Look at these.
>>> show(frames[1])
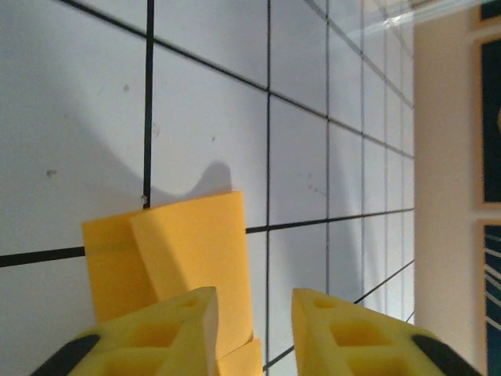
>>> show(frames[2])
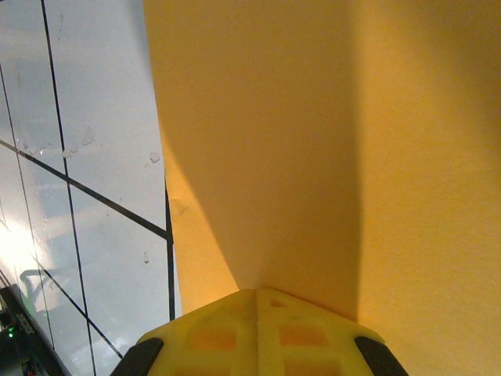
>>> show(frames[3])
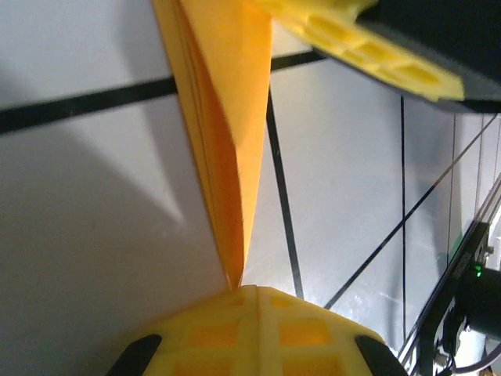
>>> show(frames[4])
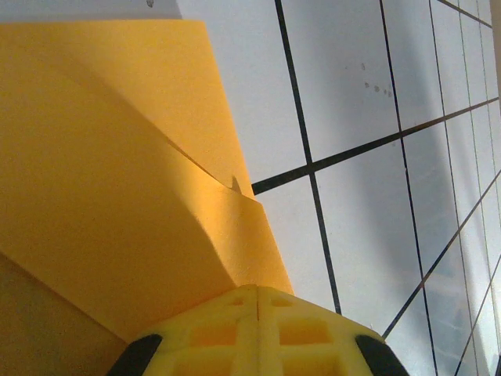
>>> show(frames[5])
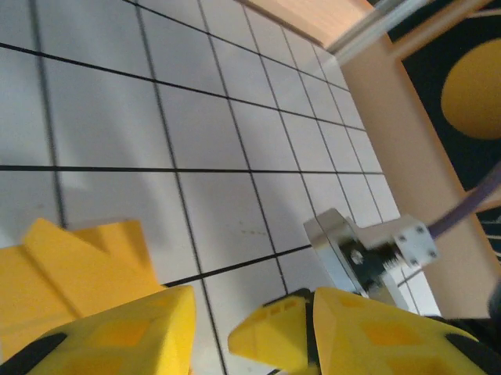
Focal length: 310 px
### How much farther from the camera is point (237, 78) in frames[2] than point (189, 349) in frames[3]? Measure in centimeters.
2.1 cm

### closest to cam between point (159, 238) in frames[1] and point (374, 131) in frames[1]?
point (159, 238) in frames[1]

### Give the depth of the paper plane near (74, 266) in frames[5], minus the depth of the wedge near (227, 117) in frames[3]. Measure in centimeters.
12.8 cm

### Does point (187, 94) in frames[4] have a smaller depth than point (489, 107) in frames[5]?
yes

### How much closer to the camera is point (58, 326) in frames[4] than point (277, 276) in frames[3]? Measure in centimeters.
4.2 cm

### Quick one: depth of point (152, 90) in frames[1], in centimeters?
~15.1 cm

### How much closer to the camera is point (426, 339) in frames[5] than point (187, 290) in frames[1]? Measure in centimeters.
10.4 cm

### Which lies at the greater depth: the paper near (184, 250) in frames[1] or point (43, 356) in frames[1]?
the paper near (184, 250) in frames[1]

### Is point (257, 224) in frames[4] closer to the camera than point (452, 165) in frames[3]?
yes

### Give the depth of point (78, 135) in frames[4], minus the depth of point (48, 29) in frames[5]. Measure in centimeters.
-19.0 cm

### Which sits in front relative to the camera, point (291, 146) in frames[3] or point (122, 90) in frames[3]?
point (122, 90) in frames[3]

